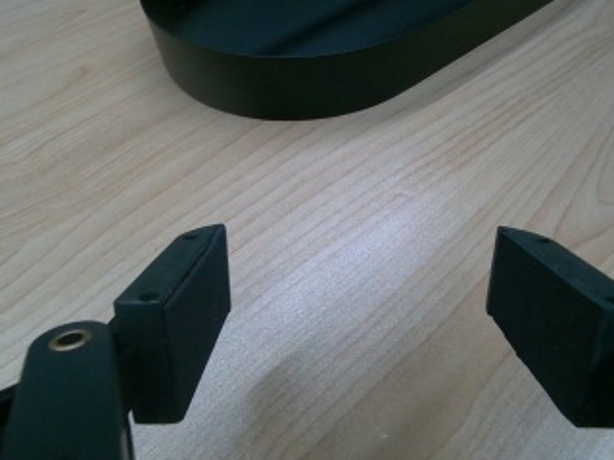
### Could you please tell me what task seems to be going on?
Unclear; the open gripper isn't holding anything

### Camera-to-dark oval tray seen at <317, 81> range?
0.169m

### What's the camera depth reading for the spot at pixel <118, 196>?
0.166m

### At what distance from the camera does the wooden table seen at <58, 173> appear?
0.175m

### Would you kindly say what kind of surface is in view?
A light wood-grain surface

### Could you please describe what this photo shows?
A robot's gripper, with dark jaws on the left and right, is held open above a light wood-grain surface. Near the top edge is part of a dark tray-like object with a rounded end and a raised rim. Nothing is held between the jaws.

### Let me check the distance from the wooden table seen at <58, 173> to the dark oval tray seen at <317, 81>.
0.114m

